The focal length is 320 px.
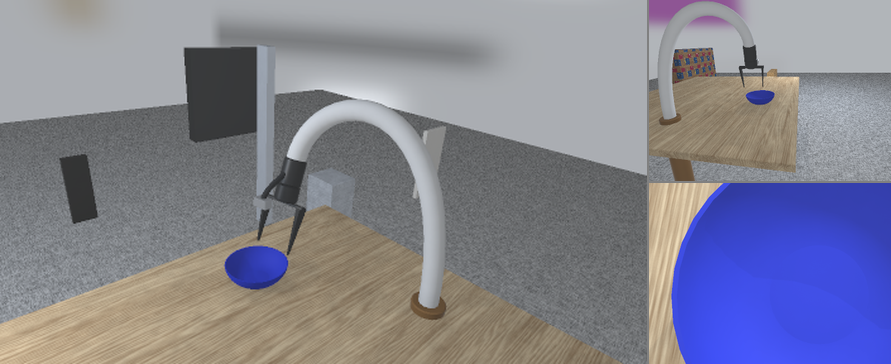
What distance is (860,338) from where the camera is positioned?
0.22 m

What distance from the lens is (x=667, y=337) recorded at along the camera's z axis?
9.07 inches

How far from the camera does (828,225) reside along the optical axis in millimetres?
223

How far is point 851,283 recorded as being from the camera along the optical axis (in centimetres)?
22.2

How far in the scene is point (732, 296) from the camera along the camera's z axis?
217 millimetres

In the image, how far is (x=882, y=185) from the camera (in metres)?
0.20
